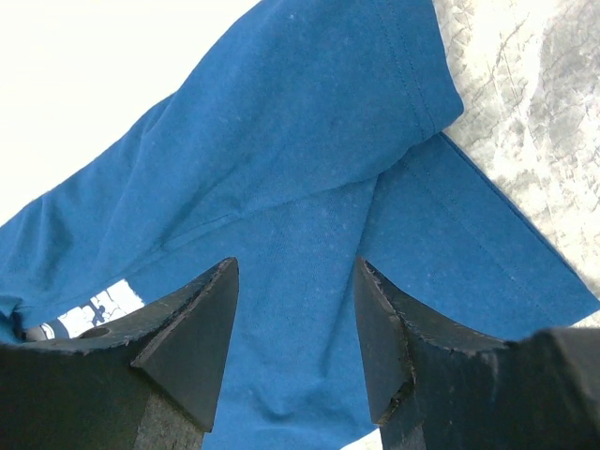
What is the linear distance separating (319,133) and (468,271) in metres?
0.121

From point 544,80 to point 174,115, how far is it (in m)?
0.204

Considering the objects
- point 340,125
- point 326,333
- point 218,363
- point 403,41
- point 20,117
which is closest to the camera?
point 218,363

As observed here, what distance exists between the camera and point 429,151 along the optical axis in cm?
21.1

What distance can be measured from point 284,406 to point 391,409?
216mm

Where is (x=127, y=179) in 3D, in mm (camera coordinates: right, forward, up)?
(-120, 246, 29)

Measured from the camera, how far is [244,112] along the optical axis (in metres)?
0.201

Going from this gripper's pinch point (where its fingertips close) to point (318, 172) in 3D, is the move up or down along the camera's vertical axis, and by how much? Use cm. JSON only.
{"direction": "up", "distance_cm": 4.9}

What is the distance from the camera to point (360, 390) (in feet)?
0.843

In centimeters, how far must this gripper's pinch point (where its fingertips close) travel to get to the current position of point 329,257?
8.7

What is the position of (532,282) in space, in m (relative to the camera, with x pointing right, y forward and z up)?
(0.132, 0.214, -0.035)

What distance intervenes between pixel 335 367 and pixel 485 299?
0.359 feet

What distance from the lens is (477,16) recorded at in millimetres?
191

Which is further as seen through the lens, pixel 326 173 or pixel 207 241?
pixel 207 241

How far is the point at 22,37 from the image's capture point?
0.254 meters

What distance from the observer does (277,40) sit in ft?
0.595

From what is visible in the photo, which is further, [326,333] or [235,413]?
[235,413]

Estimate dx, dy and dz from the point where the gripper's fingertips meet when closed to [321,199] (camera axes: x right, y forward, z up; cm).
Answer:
(1.4, 8.0, 3.3)

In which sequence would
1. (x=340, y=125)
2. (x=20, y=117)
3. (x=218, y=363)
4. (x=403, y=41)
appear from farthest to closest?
(x=20, y=117) > (x=340, y=125) > (x=403, y=41) > (x=218, y=363)

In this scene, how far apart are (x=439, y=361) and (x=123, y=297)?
286 mm

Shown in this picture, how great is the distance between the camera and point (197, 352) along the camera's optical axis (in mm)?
97

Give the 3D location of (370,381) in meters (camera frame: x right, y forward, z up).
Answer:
(0.019, 0.109, -0.047)

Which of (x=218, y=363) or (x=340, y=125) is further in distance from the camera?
(x=340, y=125)

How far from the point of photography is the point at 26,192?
0.935 ft

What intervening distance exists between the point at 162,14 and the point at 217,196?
11.8 cm

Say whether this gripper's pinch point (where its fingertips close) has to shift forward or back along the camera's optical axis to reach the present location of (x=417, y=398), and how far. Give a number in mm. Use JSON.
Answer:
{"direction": "back", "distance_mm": 85}

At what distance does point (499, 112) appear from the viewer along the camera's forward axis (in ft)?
0.655
